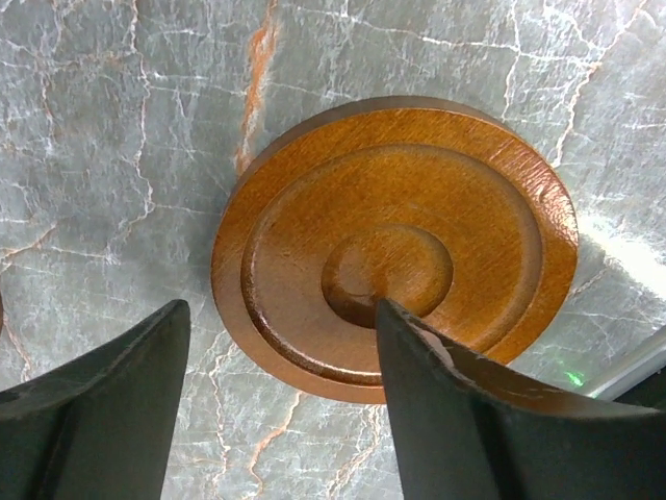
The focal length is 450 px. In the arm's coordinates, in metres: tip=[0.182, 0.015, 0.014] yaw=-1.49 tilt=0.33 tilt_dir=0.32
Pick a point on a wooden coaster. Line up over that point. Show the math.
Wooden coaster: pixel (401, 203)
Going straight down, the gripper lands at: (281, 307)
Gap right in the picture ~ 0.034 m
Gap up in the picture ~ 0.038 m
Picture right, in the arm's axes = (cos(yaw), sin(yaw)) = (cos(-1.49), sin(-1.49)) = (0.081, -0.997)
Picture up, in the arm's axes = (-sin(yaw), cos(yaw)) = (0.997, 0.081)
Move = gap right * picture right + gap up * picture up = 0.034 * (0.081, -0.997) + 0.038 * (0.997, 0.081) = (0.041, -0.031) m
Goal = tip + move = (0.182, 0.015) + (0.041, -0.031) = (0.223, -0.016) m
Length of the move = sqrt(0.041**2 + (-0.031)**2) = 0.051 m
Lined up already (within 0.02 m)? 0.051 >= 0.02, so no
